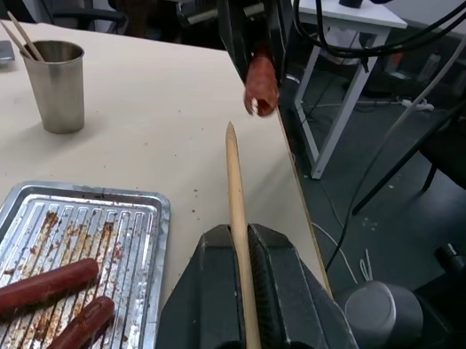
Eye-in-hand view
Prompt: Compared with the tray at (49, 226), is the small reddish-brown cylindrical sausage down or up in the picture?
Response: down

Prompt: To drag the cup across to the tray at (49, 226), does it go up or down in the image?
Response: down

Prompt: Is it left or right that the tray at (49, 226) needs to move in order to be horizontally centred in the image?
Response: right

Prompt: Camera-relative depth: does the small reddish-brown cylindrical sausage move closer or farther to get to the cup?
Response: farther

